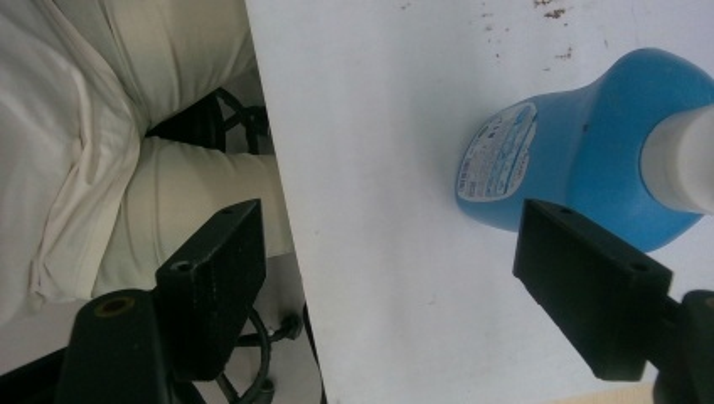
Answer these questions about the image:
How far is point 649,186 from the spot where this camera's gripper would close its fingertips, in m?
0.085

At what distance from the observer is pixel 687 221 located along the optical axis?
0.415 ft

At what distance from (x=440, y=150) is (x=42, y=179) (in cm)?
35.6

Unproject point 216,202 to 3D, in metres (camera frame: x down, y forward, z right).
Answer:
(0.001, 0.416, -0.159)

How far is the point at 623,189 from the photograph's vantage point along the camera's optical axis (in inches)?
4.85

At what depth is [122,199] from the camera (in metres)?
0.387

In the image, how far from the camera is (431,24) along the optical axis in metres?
0.286

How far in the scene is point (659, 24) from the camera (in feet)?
0.945

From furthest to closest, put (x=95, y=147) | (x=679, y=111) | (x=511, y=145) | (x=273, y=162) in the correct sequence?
(x=273, y=162) → (x=95, y=147) → (x=511, y=145) → (x=679, y=111)

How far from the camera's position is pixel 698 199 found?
10.5 cm

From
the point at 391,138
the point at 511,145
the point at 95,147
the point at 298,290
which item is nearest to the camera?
the point at 511,145

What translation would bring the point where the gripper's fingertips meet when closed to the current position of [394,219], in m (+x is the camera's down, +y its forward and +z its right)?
(0.008, 0.180, 0.022)

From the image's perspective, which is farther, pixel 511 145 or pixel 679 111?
pixel 511 145

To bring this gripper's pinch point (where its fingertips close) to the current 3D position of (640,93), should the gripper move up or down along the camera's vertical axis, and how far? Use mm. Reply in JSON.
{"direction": "up", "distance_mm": 44}

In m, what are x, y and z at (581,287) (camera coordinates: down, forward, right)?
(0.018, 0.078, 0.048)

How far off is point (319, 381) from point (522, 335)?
72.7cm

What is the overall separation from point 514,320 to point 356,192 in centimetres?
16.7

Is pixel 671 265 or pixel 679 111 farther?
pixel 671 265

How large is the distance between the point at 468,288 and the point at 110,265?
1.210ft

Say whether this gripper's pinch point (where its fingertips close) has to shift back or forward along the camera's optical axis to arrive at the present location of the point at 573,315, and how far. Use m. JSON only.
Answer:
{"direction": "back", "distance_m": 0.031}

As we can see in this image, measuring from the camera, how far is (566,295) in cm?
8.3

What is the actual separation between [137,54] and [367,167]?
0.308 meters

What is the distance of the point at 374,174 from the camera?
29.1 centimetres

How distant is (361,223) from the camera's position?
292 mm

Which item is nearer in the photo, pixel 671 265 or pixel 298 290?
pixel 671 265

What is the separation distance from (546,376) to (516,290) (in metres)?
0.078

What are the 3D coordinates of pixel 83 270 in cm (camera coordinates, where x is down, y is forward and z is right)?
(7.2, 37.8, -28.5)
